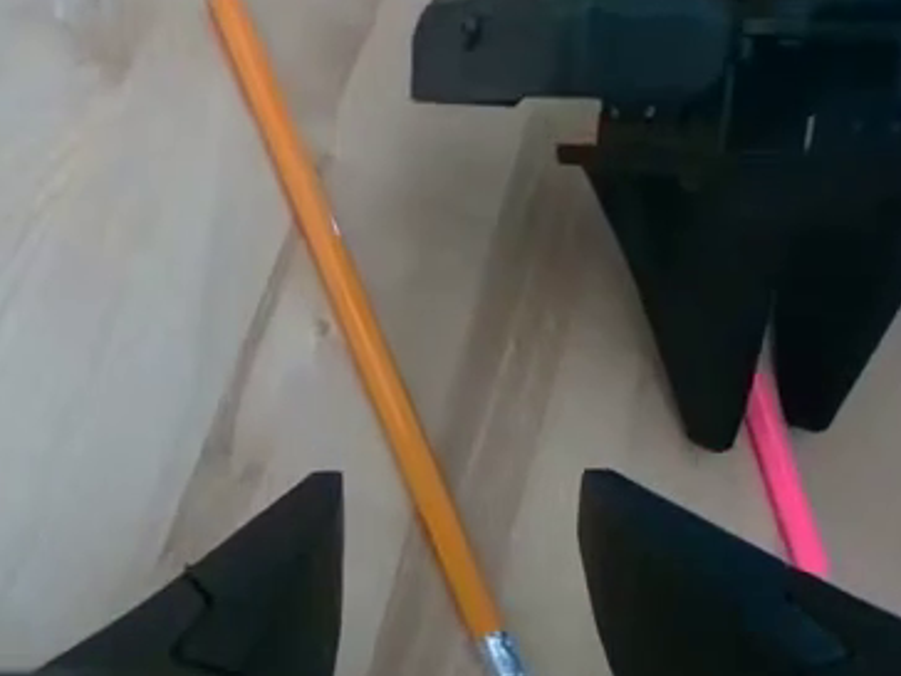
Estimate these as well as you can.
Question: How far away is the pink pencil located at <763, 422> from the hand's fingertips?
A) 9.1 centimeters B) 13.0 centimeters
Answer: B

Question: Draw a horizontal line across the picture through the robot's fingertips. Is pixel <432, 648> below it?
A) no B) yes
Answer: B

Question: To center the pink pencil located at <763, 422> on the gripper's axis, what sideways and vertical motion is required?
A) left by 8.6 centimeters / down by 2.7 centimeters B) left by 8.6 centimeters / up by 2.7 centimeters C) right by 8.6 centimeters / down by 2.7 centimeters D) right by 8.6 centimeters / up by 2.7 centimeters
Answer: C

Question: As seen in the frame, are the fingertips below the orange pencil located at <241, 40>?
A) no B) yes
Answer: B

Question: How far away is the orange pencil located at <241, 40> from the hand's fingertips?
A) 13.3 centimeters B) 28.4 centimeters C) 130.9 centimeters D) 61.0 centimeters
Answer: A

